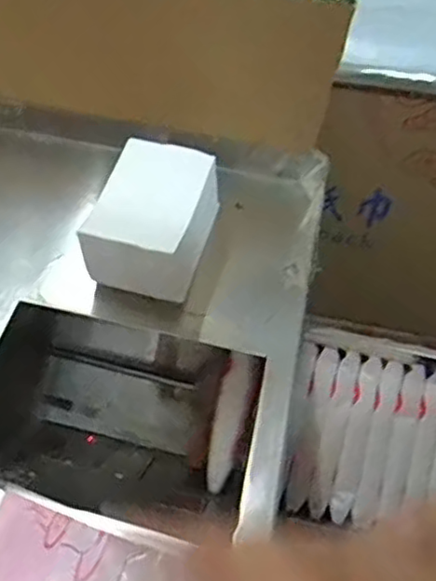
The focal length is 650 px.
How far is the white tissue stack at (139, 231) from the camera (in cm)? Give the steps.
Edges: (177, 145), (122, 292)
Actual size ≈ 11.3 cm
Apparent size = sqrt((177 - 122)^2 + (292 - 145)^2) = 157 px
Depth = focal length * actual size / apparent size = 650 * 11.3 / 157 = 46.8 cm
